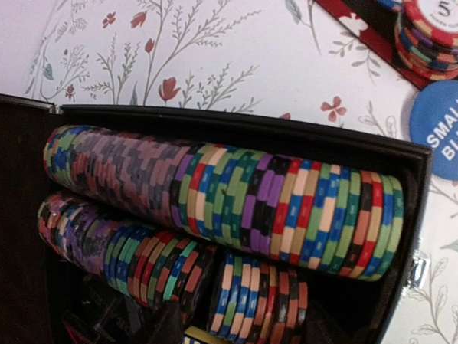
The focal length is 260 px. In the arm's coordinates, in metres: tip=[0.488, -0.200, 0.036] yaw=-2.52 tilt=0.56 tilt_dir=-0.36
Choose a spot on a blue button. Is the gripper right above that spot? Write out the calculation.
Blue button: at (449, 115)
Where the gripper would land: (240, 312)
Offset right in the image ≈ 0.093 m
Offset up in the image ≈ 0.082 m
Image right, in the arm's axes = (cos(yaw), sin(yaw)) = (cos(-2.52), sin(-2.52)) = (-0.813, -0.582)
Image up, in the arm's axes = (-sin(yaw), cos(yaw)) = (0.582, -0.813)
Move = offset right × image right + offset up × image up = 0.093 × (-0.813, -0.582) + 0.082 × (0.582, -0.813) = (-0.028, -0.121) m
New position = tip + move = (0.488, -0.200) + (-0.028, -0.121) = (0.460, -0.321) m
Distance to move = √((-0.028)² + (-0.121)²) = 0.124 m
Lined up (within 0.02 m)? 0.124 ≥ 0.02, so no
